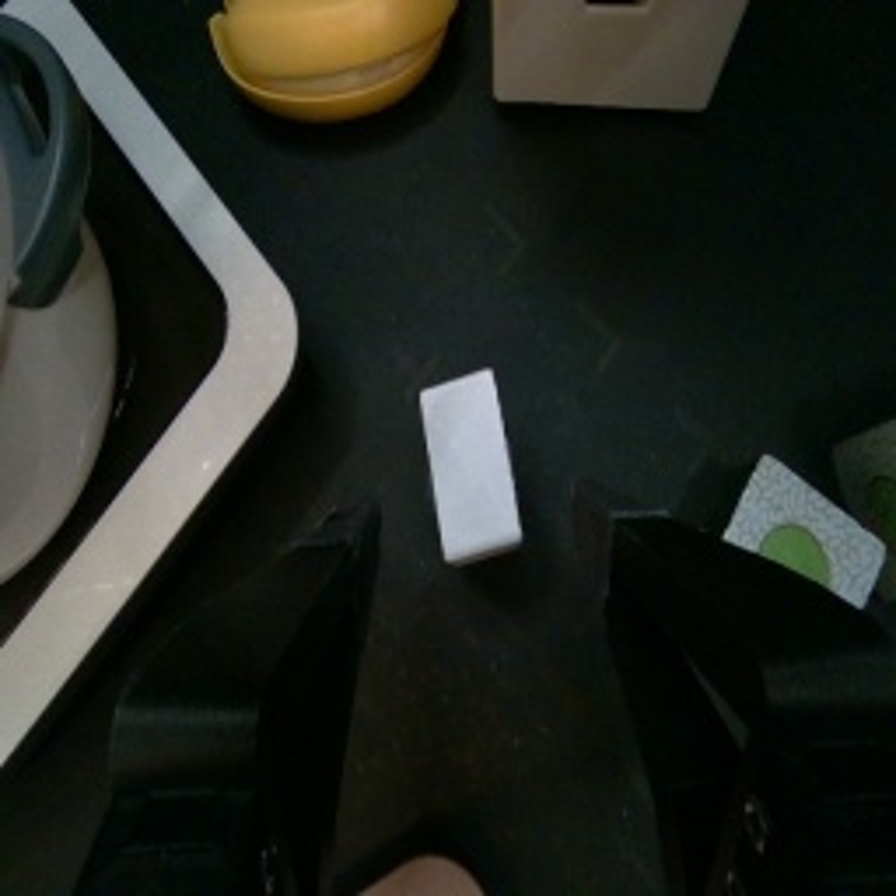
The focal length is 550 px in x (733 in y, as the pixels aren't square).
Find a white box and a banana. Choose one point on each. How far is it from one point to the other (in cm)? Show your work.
White box: at (614, 36), depth ≈ 17.7 cm
Banana: at (334, 43), depth ≈ 18.8 cm
Difference across the image ≈ 9.3 cm
Depth difference = 18.8 - 17.7 = 1.1 cm
Distance = √(difference across the image² + depth difference²) = √(9.3² + 1.1²) = 9.4 cm
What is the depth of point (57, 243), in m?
0.12
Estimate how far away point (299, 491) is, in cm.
19.6
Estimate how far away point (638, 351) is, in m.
0.19
